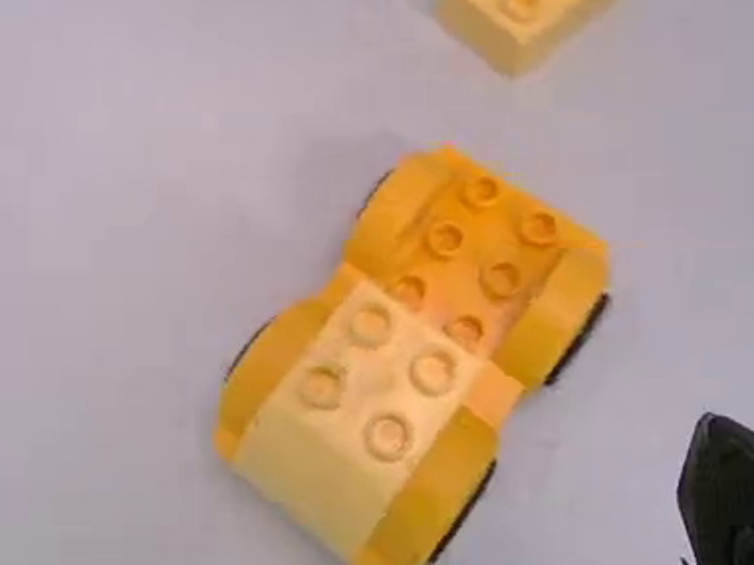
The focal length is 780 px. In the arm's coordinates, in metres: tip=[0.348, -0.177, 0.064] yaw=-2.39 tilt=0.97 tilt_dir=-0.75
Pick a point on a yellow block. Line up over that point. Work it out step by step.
Yellow block: at (528, 0)
Spot straight below the gripper: (338, 520)
Error right in the image ~ 0.058 m
Error up in the image ~ 0.136 m
Image right, in the arm's axes = (cos(yaw), sin(yaw)) = (cos(-2.39), sin(-2.39)) = (-0.731, -0.683)
Image up, in the arm's axes = (-sin(yaw), cos(yaw)) = (0.683, -0.731)
Move = error right * image right + error up * image up = 0.058 * (-0.731, -0.683) + 0.136 * (0.683, -0.731) = (0.050, -0.139) m
Goal = tip + move = (0.348, -0.177) + (0.050, -0.139) = (0.398, -0.316) m
Length of the move = sqrt(0.050**2 + (-0.139)**2) = 0.148 m
Lined up before moving (within 0.02 m)? 0.148 >= 0.02, so no
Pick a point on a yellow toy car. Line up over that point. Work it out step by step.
Yellow toy car: at (370, 373)
Spot straight below the gripper: (338, 520)
Error right in the image ~ 0.008 m
Error up in the image ~ 0.027 m
Image right, in the arm's axes = (cos(yaw), sin(yaw)) = (cos(-2.39), sin(-2.39)) = (-0.731, -0.683)
Image up, in the arm's axes = (-sin(yaw), cos(yaw)) = (0.683, -0.731)
Move = error right * image right + error up * image up = 0.008 * (-0.731, -0.683) + 0.027 * (0.683, -0.731) = (0.013, -0.025) m
Goal = tip + move = (0.348, -0.177) + (0.013, -0.025) = (0.361, -0.202) m
Length of the move = sqrt(0.013**2 + (-0.025)**2) = 0.028 m
Lined up before moving (within 0.02 m)? 0.028 >= 0.02, so no
